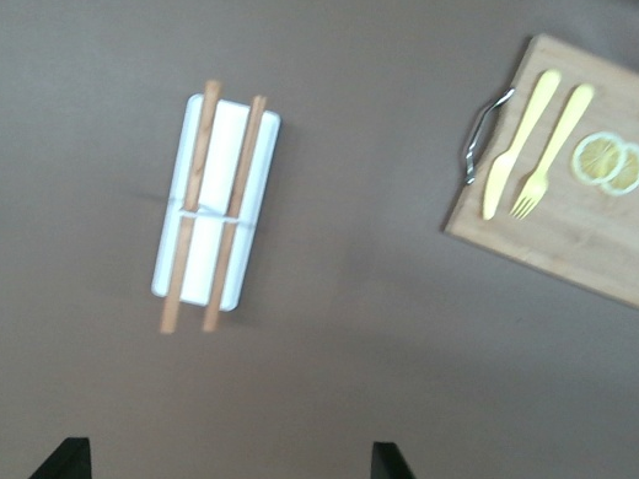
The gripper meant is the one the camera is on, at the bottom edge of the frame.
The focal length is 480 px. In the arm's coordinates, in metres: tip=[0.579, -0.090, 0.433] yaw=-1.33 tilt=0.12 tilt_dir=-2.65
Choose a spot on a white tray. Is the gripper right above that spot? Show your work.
White tray: pixel (218, 173)
Spot straight below the gripper: (243, 269)
Error right in the picture ≈ -0.024 m
Error up in the picture ≈ 0.113 m
Picture right, in the arm's axes = (cos(yaw), sin(yaw)) = (cos(-1.33), sin(-1.33)) = (0.238, -0.971)
Picture up, in the arm's axes = (-sin(yaw), cos(yaw)) = (0.971, 0.238)
Move = error right * picture right + error up * picture up = -0.024 * (0.238, -0.971) + 0.113 * (0.971, 0.238) = (0.104, 0.050) m
New position = tip + move = (0.579, -0.090) + (0.104, 0.050) = (0.683, -0.040) m
Distance to move = sqrt(0.104^2 + 0.050^2) = 0.115 m
Lined up (within 0.02 m)? 0.115 >= 0.02, so no
